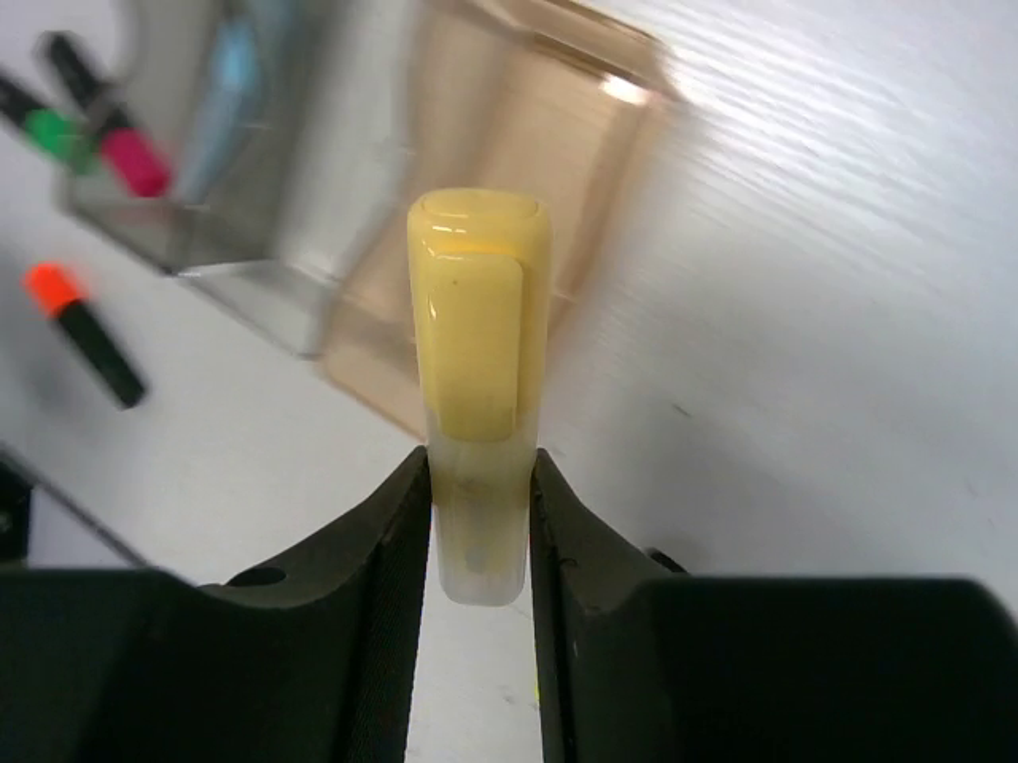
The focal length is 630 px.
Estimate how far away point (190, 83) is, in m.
0.32
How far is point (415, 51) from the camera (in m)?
0.27
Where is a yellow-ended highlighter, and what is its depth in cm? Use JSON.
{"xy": [479, 242], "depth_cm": 10.1}
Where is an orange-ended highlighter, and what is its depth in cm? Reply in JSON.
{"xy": [51, 285], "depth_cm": 39.4}
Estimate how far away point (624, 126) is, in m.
0.25
